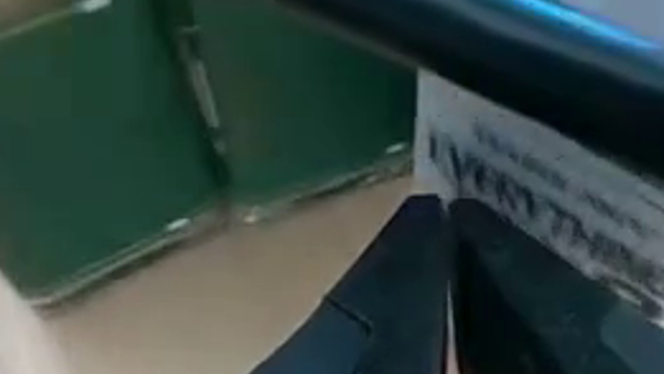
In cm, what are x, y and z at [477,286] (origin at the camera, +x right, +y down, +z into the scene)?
(1.5, 1.0, 8.7)

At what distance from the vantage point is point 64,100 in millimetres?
123

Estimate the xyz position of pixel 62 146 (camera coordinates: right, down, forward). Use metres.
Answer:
(-0.042, -0.007, 0.131)

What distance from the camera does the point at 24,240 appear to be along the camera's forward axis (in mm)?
146

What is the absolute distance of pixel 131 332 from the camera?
20.7 centimetres

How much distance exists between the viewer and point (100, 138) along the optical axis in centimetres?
13.5

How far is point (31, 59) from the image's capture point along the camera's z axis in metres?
0.112

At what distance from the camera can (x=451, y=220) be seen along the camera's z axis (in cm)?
9.9

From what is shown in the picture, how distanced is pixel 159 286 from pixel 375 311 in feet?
0.482

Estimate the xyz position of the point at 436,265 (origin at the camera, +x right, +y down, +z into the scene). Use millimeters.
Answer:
(11, 8, 85)

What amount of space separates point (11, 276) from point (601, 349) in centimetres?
11.7

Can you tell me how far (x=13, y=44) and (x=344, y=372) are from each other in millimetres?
70

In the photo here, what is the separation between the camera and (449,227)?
96mm

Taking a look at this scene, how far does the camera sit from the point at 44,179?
135mm

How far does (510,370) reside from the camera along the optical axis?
76mm
